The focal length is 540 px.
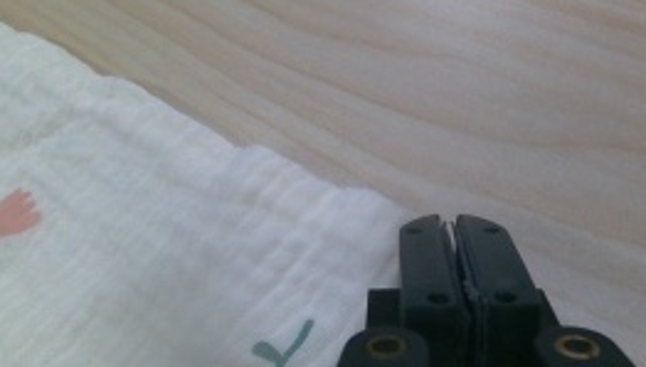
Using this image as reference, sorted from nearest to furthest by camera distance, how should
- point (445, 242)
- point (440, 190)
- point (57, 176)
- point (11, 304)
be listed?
1. point (445, 242)
2. point (440, 190)
3. point (11, 304)
4. point (57, 176)

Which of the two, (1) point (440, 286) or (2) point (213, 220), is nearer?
(1) point (440, 286)

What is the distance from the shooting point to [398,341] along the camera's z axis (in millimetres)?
68

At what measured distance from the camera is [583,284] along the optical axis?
100 mm

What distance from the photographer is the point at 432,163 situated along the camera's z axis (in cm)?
12.7

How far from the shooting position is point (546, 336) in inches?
2.58

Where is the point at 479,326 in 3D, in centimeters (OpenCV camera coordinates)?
(2.2, 2.0, 7.1)

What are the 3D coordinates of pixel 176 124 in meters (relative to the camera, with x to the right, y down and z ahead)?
(-0.041, -0.016, 0.162)

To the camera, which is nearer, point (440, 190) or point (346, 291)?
point (346, 291)

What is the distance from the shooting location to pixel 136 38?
0.191 meters

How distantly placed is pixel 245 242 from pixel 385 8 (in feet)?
0.264

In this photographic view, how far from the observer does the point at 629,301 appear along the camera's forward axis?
0.312 ft

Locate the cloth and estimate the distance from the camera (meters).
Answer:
(65,304), 0.141 meters

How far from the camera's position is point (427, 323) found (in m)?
0.071

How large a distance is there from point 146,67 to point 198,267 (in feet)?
0.254

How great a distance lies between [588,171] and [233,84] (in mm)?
101

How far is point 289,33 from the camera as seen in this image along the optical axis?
6.62 inches

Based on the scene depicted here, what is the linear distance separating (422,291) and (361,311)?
0.020 m
